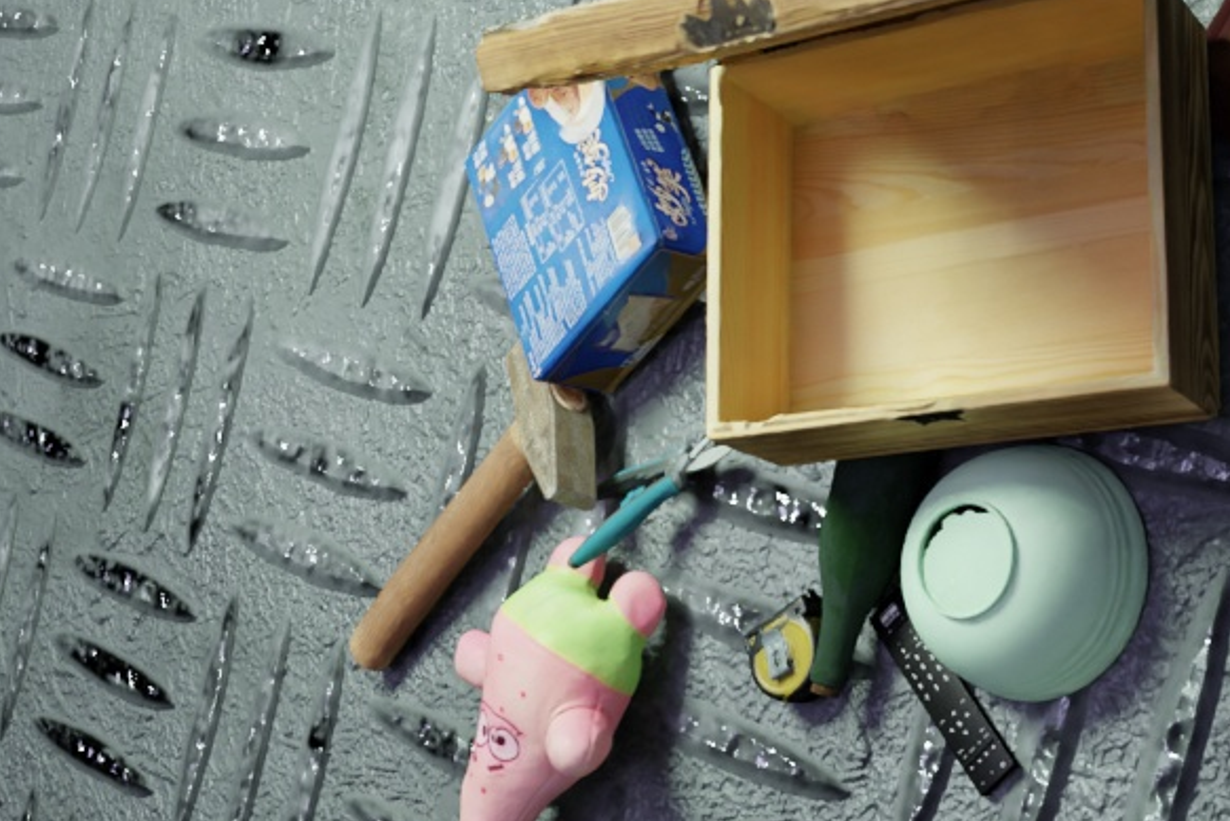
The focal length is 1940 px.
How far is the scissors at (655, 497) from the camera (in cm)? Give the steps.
Opposite edges: (567, 561), (720, 445)
True span parallel to the image plane: about 13.0 cm
Apparent span = sqrt((720 - 567)^2 + (561 - 445)^2) = 192 px
Distance = focal length * true span / apparent span = 1940 * 13.0 / 192 = 131.4 cm
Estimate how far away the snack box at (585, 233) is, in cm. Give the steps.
Opposite edges: (591, 81), (589, 390)
True span parallel to the image plane: about 21.5 cm
Apparent span = sqrt((591 - 589)^2 + (390 - 81)^2) = 309 px
Distance = focal length * true span / apparent span = 1940 * 21.5 / 309 = 135.0 cm
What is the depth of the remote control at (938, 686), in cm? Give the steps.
Opposite edges: (885, 603), (1004, 788)
True span parallel to the image plane: about 13.1 cm
Apparent span = sqrt((1004 - 885)^2 + (788 - 603)^2) = 220 px
Distance = focal length * true span / apparent span = 1940 * 13.1 / 220 = 115.5 cm
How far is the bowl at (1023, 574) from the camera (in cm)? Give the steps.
Opposite edges: (1023, 446), (1023, 703)
True span parallel to the image plane: about 14.5 cm
Apparent span = 703 - 446 = 257 px
Distance = focal length * true span / apparent span = 1940 * 14.5 / 257 = 109.5 cm
